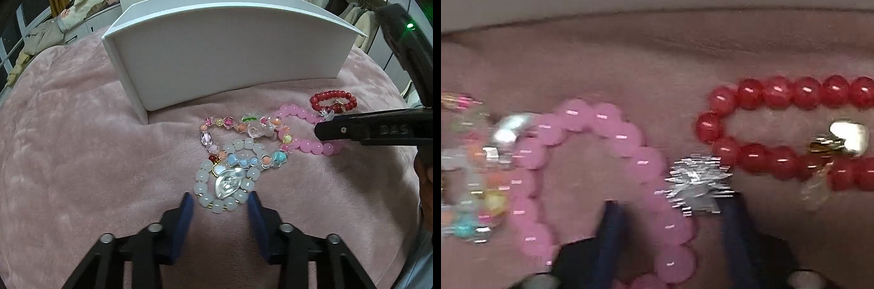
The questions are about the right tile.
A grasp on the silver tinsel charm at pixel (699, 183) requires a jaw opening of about 1.9 centimeters.
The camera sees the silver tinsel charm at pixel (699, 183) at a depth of 11.4 centimeters.
